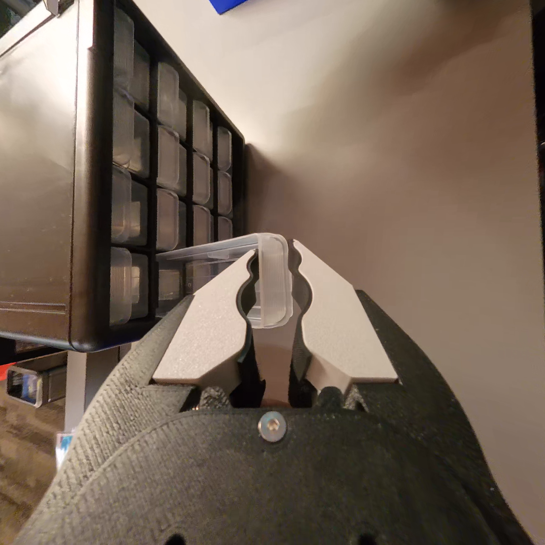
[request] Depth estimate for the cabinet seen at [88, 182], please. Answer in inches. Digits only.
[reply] 5.8
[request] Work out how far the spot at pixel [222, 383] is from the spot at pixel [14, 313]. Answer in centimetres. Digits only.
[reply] 20.3
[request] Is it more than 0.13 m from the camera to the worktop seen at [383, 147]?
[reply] Yes.
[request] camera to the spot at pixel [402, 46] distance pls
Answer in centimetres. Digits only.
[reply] 27.5
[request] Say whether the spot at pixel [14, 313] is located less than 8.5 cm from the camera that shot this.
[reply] No.
